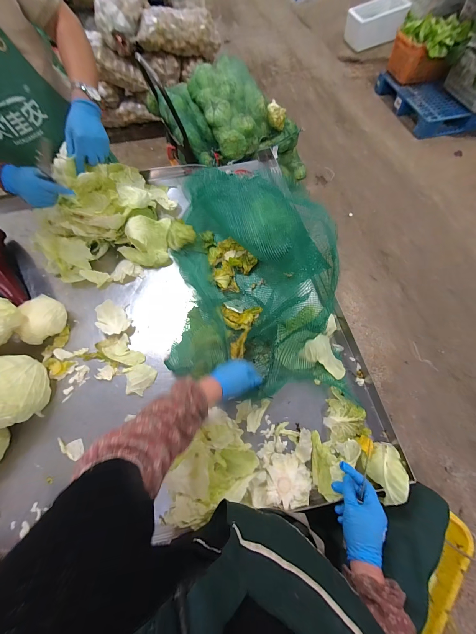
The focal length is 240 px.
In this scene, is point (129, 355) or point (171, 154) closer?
point (129, 355)

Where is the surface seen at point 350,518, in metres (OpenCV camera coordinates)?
(0.194, 0.347, 0.417)

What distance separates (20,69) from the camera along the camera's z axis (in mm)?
667

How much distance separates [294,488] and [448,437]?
1297 millimetres

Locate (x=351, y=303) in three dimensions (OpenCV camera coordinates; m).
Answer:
(0.762, -0.094, 1.629)

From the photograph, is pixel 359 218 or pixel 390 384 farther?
pixel 359 218

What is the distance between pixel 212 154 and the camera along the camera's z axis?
169.7 cm

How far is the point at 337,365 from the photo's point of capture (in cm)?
60.0

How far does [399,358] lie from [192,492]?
1.444m

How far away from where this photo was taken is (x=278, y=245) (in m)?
0.646

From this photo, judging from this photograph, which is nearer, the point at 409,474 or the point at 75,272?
the point at 409,474

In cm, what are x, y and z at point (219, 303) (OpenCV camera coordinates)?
(-5.1, -3.7, 65.6)

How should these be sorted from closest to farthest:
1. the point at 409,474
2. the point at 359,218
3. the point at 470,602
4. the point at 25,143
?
the point at 409,474, the point at 25,143, the point at 470,602, the point at 359,218

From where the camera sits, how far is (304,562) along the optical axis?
246 millimetres

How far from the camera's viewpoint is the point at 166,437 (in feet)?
1.227

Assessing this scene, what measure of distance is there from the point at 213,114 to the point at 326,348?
1.741 meters

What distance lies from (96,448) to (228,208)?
646 mm

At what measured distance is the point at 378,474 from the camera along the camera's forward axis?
0.482m

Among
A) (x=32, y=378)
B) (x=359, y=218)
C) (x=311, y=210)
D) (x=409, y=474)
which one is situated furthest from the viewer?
(x=359, y=218)

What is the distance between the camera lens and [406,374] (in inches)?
55.06

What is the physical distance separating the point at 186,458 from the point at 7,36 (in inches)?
45.43

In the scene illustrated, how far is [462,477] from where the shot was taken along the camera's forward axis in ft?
4.034

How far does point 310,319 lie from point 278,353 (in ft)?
0.373
